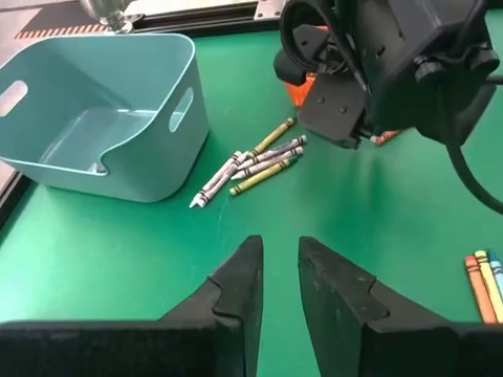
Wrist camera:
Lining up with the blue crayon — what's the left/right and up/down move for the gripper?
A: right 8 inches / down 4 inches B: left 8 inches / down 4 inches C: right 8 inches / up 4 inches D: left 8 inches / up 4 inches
A
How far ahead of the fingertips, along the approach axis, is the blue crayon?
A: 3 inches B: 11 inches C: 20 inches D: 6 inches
D
